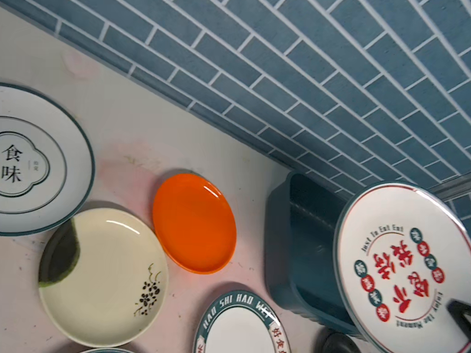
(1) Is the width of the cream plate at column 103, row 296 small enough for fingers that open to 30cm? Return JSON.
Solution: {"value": true}
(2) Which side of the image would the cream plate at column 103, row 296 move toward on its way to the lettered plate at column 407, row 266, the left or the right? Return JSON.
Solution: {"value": "right"}
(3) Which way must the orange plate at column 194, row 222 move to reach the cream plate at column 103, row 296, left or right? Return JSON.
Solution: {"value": "left"}
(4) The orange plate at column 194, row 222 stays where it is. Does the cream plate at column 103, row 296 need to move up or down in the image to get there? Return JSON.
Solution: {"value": "up"}
